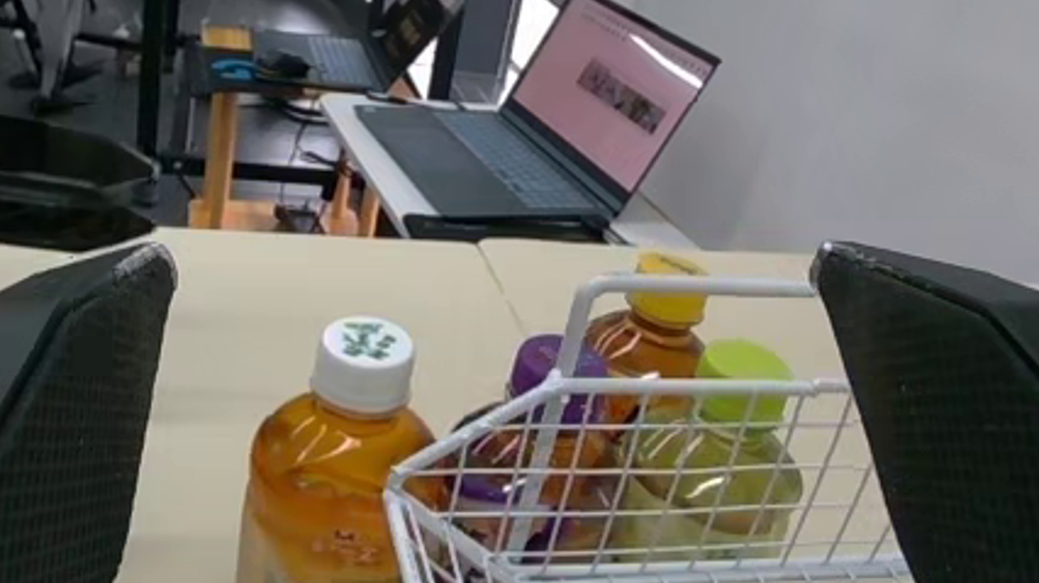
Question: Is the cap seen at column 362, row 374 more than 0.05m wide, edge to edge? (Y/N)
Answer: N

Question: Looking at this photo, is the cap seen at column 362, row 374 or the laptop seen at column 623, row 113 farther from where the picture was taken?
Answer: laptop

